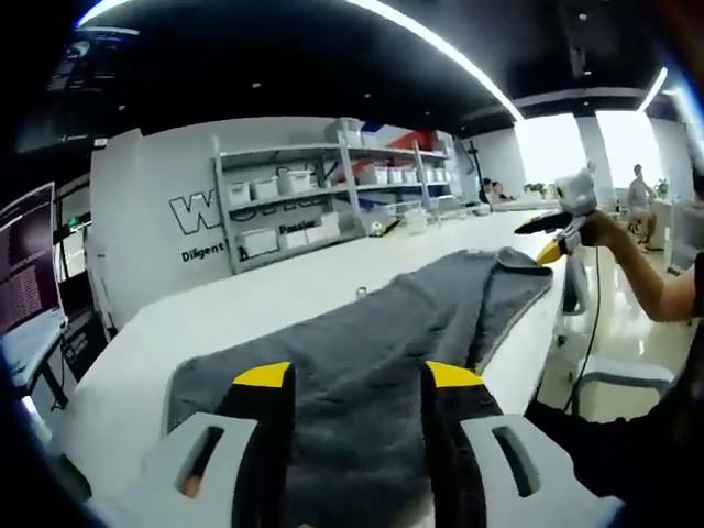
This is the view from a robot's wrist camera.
What's the z-distance of point (366,185) from the camera? Tell me briefly.
Approximately 10.0ft.

What's the depth of point (310,452) in this frame? Tell me briefly.
0.4ft, roughly.

What depth would a depth sensor at the camera report for point (356,172)? Tell me briefly.
The depth is 11.5ft.

